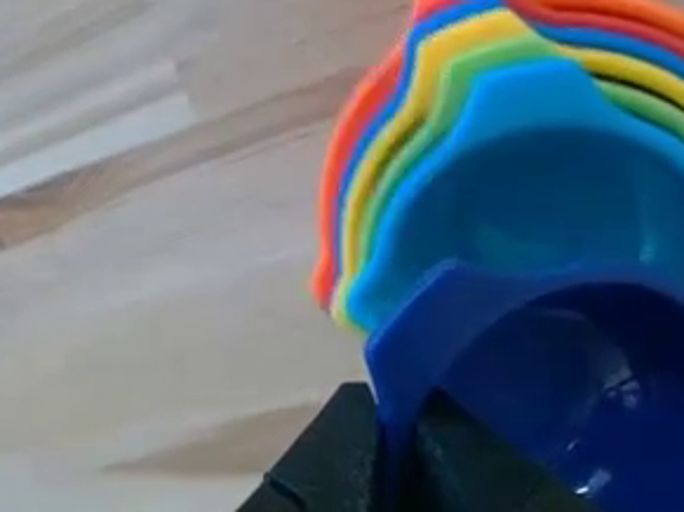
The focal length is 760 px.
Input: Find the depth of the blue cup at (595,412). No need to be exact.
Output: 13 cm from the camera.
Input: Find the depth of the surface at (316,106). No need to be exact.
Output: 20 cm from the camera.
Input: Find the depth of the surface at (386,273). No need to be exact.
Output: 14 cm from the camera.
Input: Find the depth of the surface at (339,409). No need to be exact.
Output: 9 cm from the camera.
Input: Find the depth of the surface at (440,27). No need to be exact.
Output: 12 cm from the camera.
